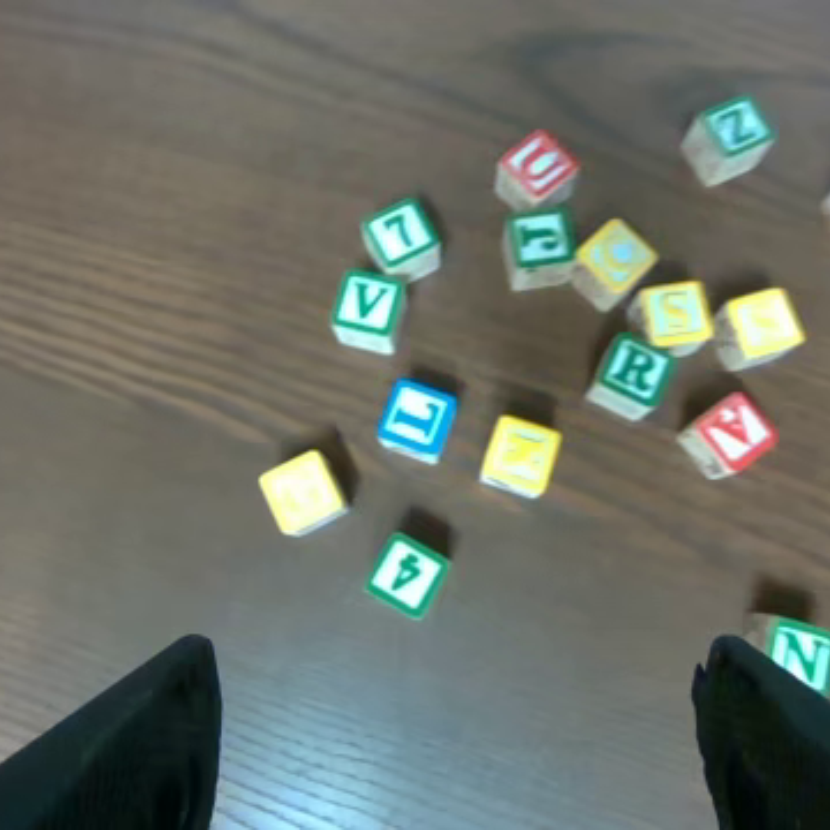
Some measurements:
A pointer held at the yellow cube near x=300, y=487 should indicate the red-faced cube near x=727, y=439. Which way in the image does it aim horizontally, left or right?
right
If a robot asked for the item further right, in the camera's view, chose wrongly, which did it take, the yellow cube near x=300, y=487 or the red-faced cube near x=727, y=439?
the yellow cube
